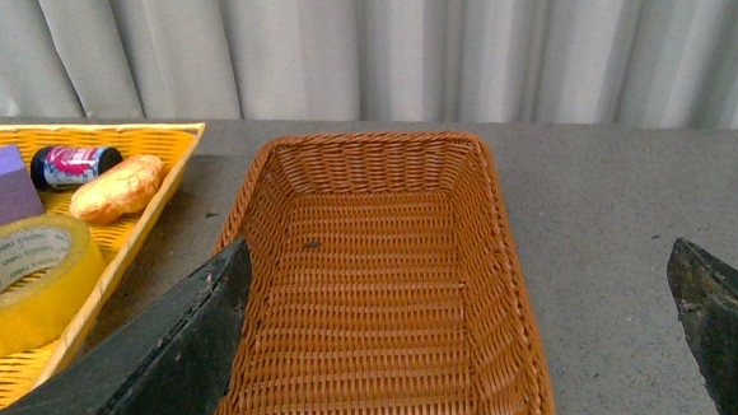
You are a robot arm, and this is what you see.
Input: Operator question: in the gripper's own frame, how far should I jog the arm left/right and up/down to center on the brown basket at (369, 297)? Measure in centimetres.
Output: Left by 4.1 centimetres / down by 25.9 centimetres.
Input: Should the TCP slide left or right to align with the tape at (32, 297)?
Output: Left.
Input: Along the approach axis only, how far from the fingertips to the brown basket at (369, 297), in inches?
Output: 8.9 inches.
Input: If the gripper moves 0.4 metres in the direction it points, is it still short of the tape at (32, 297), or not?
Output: No.
